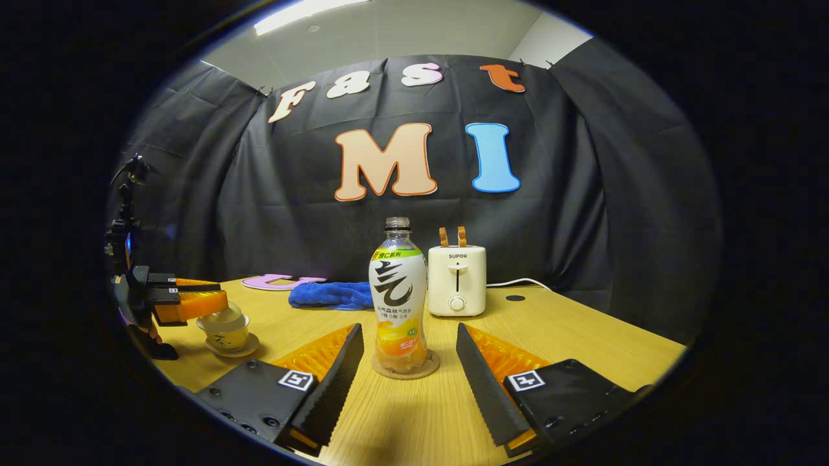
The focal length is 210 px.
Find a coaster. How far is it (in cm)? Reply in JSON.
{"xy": [404, 374], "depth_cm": 21.5}
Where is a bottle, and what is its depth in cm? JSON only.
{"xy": [397, 297], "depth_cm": 19.9}
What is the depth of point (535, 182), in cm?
61.4
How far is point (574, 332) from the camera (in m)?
0.262
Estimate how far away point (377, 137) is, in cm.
74.1
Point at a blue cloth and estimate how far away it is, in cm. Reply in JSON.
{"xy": [330, 294], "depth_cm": 46.7}
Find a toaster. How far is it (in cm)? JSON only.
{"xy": [456, 280], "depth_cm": 42.0}
